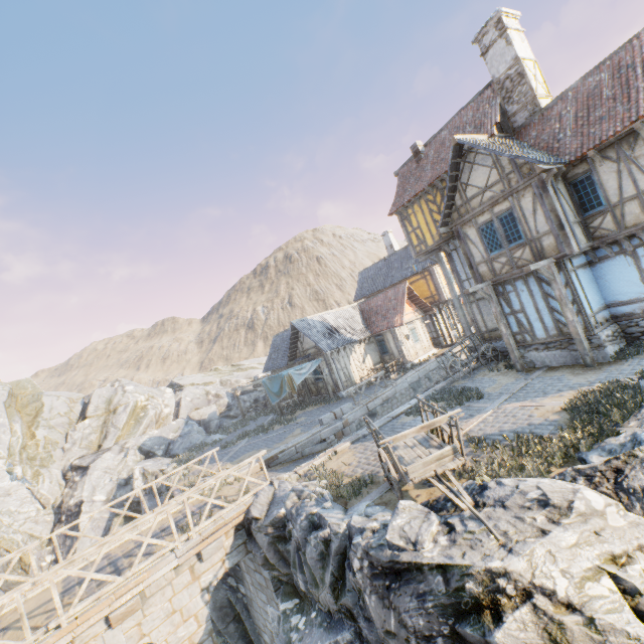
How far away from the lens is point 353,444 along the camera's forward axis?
1242cm

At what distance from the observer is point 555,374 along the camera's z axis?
11.9 m

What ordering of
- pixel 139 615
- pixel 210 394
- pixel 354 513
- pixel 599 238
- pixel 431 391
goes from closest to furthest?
pixel 354 513 < pixel 139 615 < pixel 599 238 < pixel 431 391 < pixel 210 394

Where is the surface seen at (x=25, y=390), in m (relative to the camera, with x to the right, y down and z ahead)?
(-28.46, 6.62, 30.92)

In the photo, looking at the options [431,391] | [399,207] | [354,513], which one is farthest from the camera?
[399,207]

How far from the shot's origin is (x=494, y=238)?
13391 millimetres

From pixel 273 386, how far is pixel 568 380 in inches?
653

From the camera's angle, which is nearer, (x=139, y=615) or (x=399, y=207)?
(x=139, y=615)

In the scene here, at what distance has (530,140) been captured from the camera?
13414 millimetres

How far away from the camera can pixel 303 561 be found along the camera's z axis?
7.86 metres

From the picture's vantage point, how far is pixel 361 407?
58.2 ft

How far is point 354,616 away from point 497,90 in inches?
776

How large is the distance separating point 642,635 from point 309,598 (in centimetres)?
694

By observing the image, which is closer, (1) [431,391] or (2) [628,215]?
(2) [628,215]

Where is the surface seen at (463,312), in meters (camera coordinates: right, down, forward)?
(8.18, -0.55, 18.62)

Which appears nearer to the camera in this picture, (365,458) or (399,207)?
(365,458)

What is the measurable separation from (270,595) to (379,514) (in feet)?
21.5

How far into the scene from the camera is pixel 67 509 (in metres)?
20.6

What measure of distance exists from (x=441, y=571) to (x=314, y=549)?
11.2 feet

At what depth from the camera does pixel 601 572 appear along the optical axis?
4.37 meters

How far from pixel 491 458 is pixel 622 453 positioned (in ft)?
8.25

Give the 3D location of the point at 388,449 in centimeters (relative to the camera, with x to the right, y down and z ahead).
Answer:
(138, 262, 664)

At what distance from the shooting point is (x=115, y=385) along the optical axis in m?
29.8
